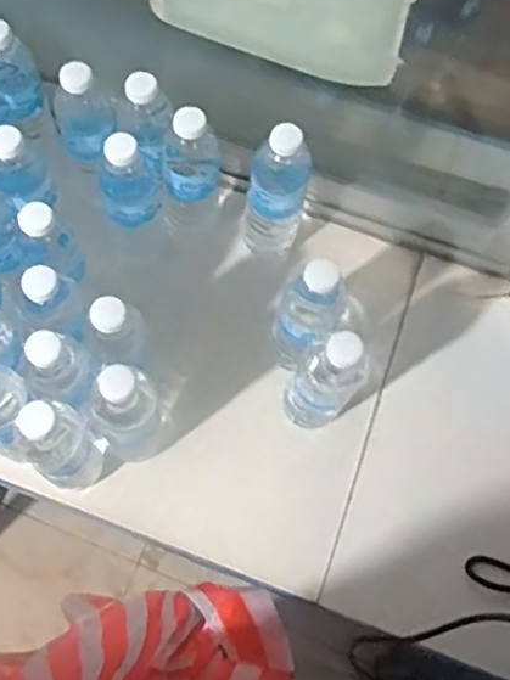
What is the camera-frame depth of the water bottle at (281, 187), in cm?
79.2
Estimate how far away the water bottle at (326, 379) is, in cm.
72.6
